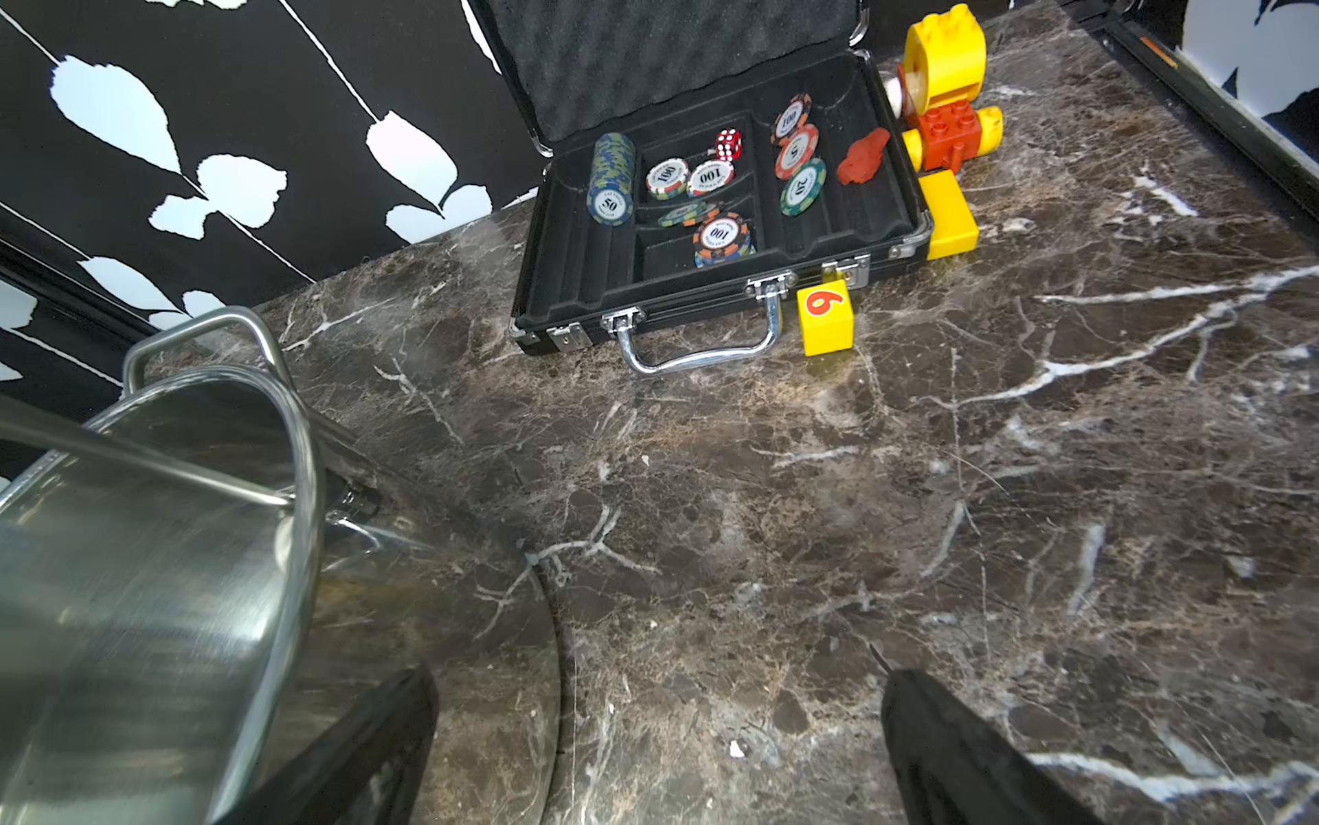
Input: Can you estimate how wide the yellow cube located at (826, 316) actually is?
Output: About 29 mm
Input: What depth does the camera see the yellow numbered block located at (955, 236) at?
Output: About 270 mm
